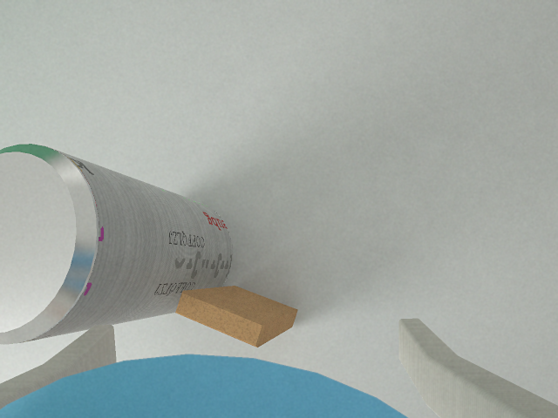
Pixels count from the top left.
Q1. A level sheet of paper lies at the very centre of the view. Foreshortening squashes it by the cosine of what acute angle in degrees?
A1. 17°.

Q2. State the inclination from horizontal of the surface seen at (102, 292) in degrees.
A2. 90°.

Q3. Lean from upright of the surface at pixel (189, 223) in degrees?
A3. 0°.

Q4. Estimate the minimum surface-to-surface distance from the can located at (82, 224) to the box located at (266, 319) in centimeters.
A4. 0.5 cm.

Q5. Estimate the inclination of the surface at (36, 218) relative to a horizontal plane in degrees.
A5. 0°.

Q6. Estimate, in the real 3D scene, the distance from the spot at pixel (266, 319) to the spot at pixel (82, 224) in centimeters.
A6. 8.5 cm.

